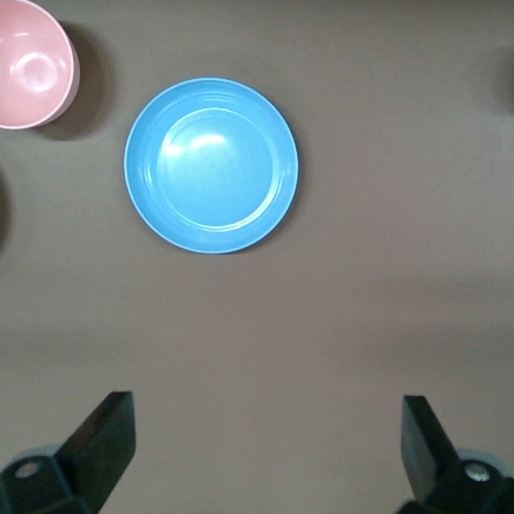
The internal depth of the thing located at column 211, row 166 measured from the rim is 1.4 centimeters.
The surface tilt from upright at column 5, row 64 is 65 deg.
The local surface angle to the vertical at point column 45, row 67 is 81 deg.
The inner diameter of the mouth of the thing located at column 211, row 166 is 18.9 centimeters.
